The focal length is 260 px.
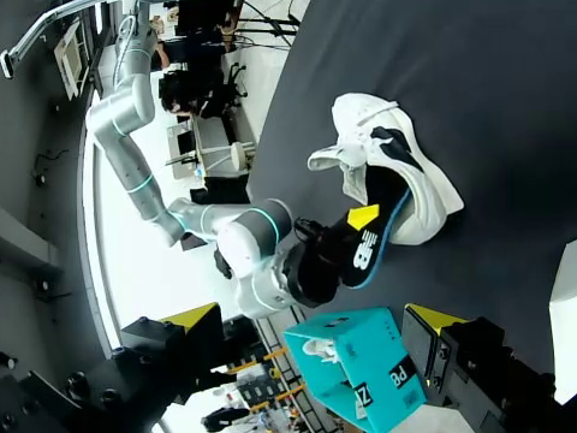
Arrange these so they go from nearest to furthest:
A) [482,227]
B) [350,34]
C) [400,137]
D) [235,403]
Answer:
[482,227] < [400,137] < [350,34] < [235,403]

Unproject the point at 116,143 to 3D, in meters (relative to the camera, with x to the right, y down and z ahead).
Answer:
(-0.445, -0.180, 0.520)

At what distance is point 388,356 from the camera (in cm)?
45.7

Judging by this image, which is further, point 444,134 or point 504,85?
point 444,134

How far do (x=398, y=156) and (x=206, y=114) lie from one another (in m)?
3.731

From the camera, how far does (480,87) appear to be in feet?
0.719

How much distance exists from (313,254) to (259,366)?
113.14 inches

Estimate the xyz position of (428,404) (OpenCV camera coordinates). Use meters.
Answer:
(0.328, 0.469, 0.424)

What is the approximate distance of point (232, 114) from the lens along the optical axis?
3.879 m

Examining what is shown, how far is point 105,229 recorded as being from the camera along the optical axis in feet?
9.579

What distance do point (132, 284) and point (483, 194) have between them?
357.6 cm

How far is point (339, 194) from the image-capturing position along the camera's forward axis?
569 mm

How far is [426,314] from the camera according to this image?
76 millimetres

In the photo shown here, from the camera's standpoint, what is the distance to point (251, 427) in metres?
2.504

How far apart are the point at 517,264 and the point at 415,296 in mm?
224

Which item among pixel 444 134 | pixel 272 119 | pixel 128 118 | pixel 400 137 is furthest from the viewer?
pixel 272 119

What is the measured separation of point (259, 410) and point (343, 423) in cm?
119.9

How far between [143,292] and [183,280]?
591mm

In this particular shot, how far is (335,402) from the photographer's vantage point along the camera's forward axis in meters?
0.633

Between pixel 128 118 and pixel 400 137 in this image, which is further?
pixel 128 118

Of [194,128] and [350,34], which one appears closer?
[350,34]

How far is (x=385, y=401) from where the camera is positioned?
1.343ft

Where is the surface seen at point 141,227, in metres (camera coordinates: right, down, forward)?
(-2.058, 0.163, 3.114)
